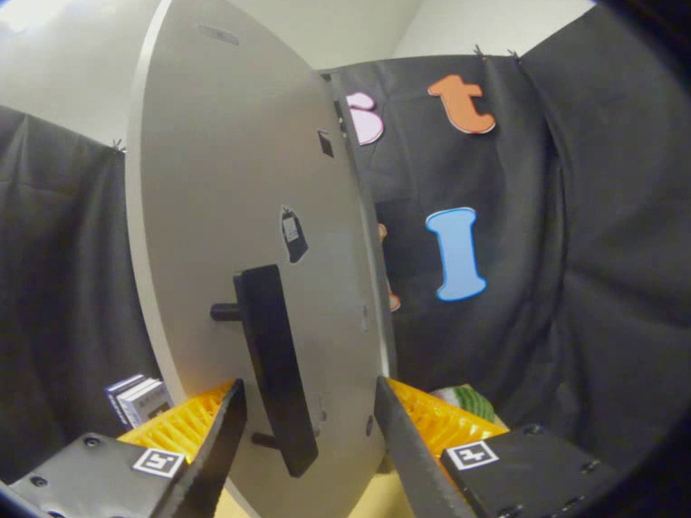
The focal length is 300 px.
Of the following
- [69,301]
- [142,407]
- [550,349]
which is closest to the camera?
[142,407]

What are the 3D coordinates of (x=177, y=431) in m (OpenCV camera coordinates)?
(-0.058, 0.071, 0.076)

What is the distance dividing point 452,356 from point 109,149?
1624 mm

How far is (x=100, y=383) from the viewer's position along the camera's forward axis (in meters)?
0.651

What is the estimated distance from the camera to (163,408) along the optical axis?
58.2cm

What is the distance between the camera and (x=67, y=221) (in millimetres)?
676

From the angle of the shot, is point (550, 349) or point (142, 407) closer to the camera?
point (142, 407)

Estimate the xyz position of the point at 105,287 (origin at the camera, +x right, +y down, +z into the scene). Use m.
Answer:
(-0.833, 0.111, 0.788)

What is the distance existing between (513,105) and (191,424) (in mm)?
1079

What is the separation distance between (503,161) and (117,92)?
6.708 feet

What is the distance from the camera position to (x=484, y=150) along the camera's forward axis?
2.559 feet

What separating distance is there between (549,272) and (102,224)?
61.22 inches

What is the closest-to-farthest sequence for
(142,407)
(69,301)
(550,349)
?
1. (142,407)
2. (69,301)
3. (550,349)

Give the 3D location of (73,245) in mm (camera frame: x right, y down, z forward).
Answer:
(-915, -61, 695)

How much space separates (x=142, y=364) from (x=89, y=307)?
1.012 feet

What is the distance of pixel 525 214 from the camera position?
0.771 meters

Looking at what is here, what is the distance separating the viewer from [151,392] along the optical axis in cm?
56.5

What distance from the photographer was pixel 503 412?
87.8 centimetres

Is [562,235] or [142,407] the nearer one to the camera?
[142,407]

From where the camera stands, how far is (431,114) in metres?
0.790

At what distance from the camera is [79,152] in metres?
0.722

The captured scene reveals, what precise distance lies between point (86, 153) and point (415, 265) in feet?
4.327

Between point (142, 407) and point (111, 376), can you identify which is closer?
point (142, 407)
